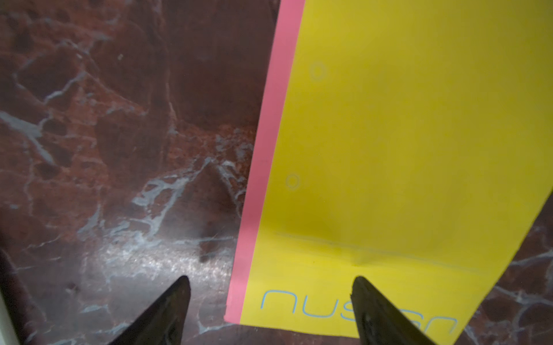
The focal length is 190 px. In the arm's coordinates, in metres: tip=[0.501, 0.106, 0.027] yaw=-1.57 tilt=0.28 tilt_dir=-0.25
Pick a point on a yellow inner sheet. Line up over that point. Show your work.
Yellow inner sheet: pixel (412, 178)
Spot straight below the gripper: (270, 264)
Error right in the image ≈ 0.075 m
Error up in the image ≈ 0.046 m
Image right, in the arm's axes = (cos(yaw), sin(yaw)) = (cos(-1.57), sin(-1.57)) = (0.001, -1.000)
Image up, in the arm's axes = (-sin(yaw), cos(yaw)) = (1.000, 0.001)
Move = error right × image right + error up × image up = 0.075 × (0.001, -1.000) + 0.046 × (1.000, 0.001) = (0.046, -0.075) m
Target = tip + move = (0.501, 0.106) + (0.046, -0.075) = (0.547, 0.031) m
Length of the move = √(0.046² + (-0.075)²) = 0.088 m
Lined up before the move (within 0.02 m)? 0.088 ≥ 0.02, so no
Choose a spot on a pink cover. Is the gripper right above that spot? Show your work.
Pink cover: pixel (275, 84)
Spot straight below the gripper: (270, 264)
Error right in the image ≈ 0.001 m
Error up in the image ≈ 0.088 m
Image right, in the arm's axes = (cos(yaw), sin(yaw)) = (cos(-1.57), sin(-1.57)) = (0.001, -1.000)
Image up, in the arm's axes = (-sin(yaw), cos(yaw)) = (1.000, 0.001)
Move = error right × image right + error up × image up = 0.001 × (0.001, -1.000) + 0.088 × (1.000, 0.001) = (0.088, -0.001) m
Target = tip + move = (0.501, 0.106) + (0.088, -0.001) = (0.589, 0.105) m
Length of the move = √(0.088² + (-0.001)²) = 0.088 m
Lined up (within 0.02 m)? 0.088 ≥ 0.02, so no
